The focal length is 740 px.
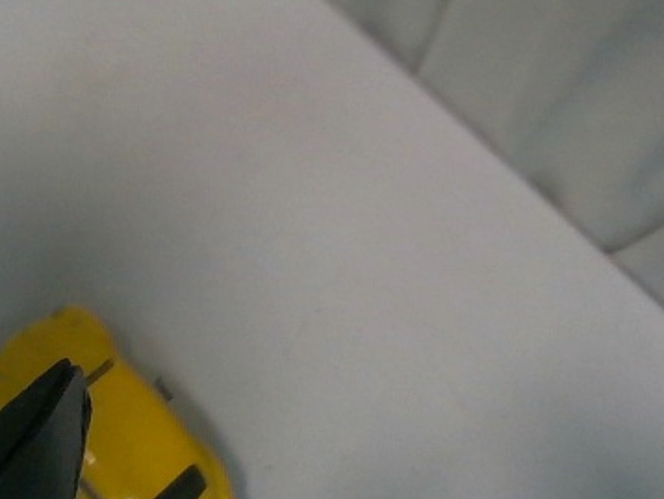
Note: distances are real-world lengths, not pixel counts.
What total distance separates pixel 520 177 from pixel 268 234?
148 mm

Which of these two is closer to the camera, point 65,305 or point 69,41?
point 65,305

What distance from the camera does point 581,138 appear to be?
1.166 feet

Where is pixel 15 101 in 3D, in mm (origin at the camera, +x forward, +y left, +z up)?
(367, 162, 76)

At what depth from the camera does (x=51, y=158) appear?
356 millimetres

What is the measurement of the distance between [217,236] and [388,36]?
0.520 feet

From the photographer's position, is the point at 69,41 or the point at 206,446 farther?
the point at 69,41

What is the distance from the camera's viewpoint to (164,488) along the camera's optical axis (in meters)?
0.248

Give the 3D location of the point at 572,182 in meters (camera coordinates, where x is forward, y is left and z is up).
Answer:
(0.379, -0.121, 0.034)

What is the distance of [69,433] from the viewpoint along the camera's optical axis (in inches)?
3.68

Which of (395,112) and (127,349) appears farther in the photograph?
(395,112)

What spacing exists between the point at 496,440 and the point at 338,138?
0.177 m

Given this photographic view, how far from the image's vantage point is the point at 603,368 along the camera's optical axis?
38.1cm

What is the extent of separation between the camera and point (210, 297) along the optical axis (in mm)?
341

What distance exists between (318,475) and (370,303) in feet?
0.288

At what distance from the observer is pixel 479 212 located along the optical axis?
16.17 inches

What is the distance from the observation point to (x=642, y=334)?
1.304 ft

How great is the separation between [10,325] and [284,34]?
23.6cm

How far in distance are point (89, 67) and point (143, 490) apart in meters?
0.239

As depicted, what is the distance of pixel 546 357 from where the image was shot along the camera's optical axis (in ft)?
1.231

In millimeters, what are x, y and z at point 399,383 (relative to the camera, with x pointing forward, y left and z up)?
(347, -31, -61)
